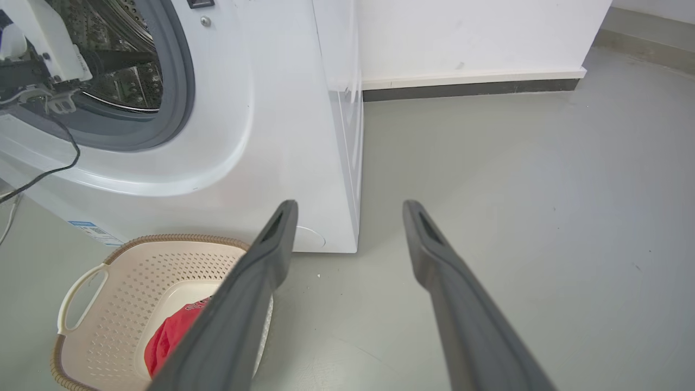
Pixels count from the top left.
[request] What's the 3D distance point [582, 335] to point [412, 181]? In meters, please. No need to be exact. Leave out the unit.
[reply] 0.44
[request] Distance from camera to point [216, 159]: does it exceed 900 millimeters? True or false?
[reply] False.
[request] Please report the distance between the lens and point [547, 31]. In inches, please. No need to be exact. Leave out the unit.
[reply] 28
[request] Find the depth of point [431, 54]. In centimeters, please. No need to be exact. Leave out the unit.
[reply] 80
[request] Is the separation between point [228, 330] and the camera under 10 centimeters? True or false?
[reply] True.
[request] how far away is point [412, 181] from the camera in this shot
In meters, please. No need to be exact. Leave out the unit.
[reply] 0.69
